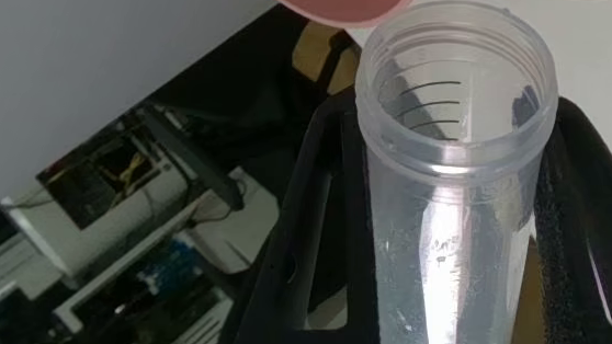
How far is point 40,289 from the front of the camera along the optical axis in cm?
268.6

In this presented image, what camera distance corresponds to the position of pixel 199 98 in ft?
3.62

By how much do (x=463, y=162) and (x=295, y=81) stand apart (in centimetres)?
118.1

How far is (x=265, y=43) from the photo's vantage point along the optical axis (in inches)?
46.78

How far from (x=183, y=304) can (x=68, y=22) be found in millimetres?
2274

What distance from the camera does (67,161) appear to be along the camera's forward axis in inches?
100.50

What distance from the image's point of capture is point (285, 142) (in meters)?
1.19

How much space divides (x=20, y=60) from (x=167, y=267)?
222.1 centimetres

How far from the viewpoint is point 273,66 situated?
1.18m

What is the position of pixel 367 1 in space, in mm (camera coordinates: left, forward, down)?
(-24, 266, -65)

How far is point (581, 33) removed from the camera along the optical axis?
0.942 ft

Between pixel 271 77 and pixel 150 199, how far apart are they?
58.50 inches

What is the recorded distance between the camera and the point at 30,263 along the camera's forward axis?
2.68 metres

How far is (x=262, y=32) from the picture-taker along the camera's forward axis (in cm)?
119.5

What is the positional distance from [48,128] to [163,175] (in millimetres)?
1949

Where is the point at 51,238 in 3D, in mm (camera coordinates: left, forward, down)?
(850, 2516, 220)

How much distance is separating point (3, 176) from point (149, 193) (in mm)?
1903

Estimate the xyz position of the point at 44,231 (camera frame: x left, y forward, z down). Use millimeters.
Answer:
(870, 2513, 198)
